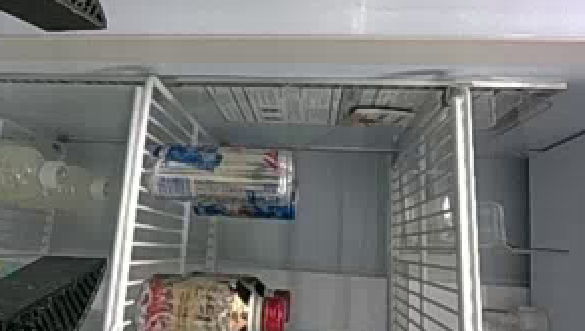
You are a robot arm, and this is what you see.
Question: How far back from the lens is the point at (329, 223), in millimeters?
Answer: That's 704 mm.

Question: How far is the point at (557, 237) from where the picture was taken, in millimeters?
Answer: Maybe 595 mm.

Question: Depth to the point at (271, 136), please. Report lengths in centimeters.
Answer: Its depth is about 63.5 cm.

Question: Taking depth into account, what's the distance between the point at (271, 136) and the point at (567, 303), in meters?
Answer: That's roughly 0.429 m.

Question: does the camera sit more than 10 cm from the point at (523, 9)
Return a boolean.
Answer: True

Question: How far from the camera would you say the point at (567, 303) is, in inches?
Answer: 22.4 in.

